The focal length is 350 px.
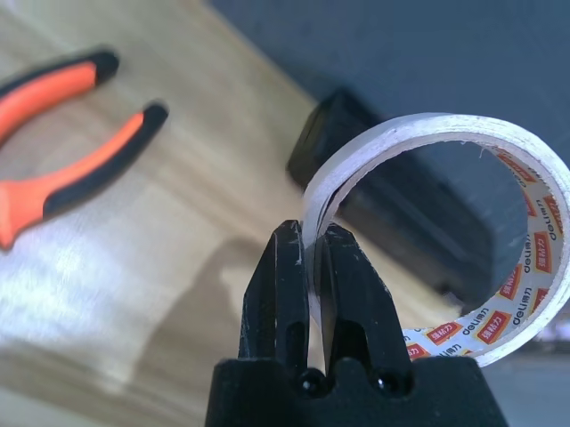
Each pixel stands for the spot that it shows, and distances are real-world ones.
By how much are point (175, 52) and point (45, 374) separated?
17.7 cm

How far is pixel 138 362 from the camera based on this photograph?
0.492 feet

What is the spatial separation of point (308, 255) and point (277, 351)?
0.045m

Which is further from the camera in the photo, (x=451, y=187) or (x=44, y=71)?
(x=451, y=187)

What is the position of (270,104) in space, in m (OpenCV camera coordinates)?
(-0.008, -0.073, 0.241)

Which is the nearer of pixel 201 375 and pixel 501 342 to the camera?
pixel 501 342

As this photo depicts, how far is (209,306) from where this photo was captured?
0.176 metres

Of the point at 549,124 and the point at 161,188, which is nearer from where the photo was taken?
the point at 161,188

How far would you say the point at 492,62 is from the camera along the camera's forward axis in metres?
0.208

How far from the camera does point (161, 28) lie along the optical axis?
209mm

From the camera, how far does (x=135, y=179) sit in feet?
0.570

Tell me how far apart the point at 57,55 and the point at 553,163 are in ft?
0.688

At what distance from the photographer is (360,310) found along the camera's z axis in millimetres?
80

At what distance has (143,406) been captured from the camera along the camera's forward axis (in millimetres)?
146

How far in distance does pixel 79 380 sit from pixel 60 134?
0.106 m

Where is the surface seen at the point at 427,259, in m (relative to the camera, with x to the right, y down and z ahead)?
(0.104, 0.034, 0.251)

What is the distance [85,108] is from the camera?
6.71 inches
